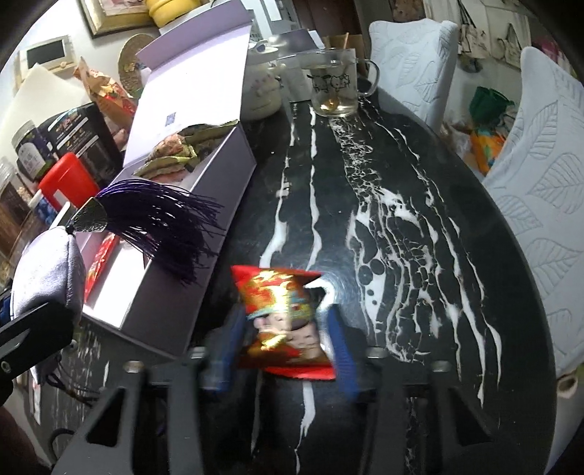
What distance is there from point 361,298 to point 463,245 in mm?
91

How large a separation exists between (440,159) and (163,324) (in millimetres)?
291

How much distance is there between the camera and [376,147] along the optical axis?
0.222 metres

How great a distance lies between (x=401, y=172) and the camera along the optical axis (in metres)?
0.188

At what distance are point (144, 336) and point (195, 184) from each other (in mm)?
108

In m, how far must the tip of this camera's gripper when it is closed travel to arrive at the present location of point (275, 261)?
0.044

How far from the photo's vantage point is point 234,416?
0.335 feet

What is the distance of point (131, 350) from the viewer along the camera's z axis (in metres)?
0.143

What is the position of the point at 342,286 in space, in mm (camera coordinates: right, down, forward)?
(35, 23, 138)

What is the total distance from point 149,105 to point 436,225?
41.7cm

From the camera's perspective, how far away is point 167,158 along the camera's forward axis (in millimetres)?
159

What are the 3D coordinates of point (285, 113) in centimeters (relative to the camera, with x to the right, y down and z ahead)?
(-0.3, -24.6, 35.3)

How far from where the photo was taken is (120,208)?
78 mm

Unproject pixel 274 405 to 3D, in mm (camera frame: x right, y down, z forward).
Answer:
(-7, 86, 103)

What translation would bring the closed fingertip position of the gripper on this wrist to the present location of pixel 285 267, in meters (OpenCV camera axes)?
(-0.003, -0.024, 0.028)

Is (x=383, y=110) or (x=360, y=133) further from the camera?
(x=383, y=110)

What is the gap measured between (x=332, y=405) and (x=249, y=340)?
5.8 centimetres

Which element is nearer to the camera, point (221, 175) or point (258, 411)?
point (258, 411)

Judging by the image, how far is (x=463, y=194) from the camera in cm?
15.4

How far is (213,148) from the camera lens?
0.201 metres

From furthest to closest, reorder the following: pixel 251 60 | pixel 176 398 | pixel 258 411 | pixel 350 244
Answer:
pixel 251 60 > pixel 350 244 > pixel 258 411 > pixel 176 398

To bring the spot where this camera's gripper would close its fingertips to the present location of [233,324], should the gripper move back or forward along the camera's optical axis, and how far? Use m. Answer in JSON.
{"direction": "back", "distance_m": 0.033}

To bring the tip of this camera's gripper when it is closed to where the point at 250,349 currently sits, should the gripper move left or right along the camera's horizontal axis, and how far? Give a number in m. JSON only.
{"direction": "left", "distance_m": 0.018}

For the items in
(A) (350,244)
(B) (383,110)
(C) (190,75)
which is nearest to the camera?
(A) (350,244)

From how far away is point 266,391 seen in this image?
0.358ft

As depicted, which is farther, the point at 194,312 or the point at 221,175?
the point at 221,175

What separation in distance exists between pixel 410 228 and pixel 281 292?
0.362ft
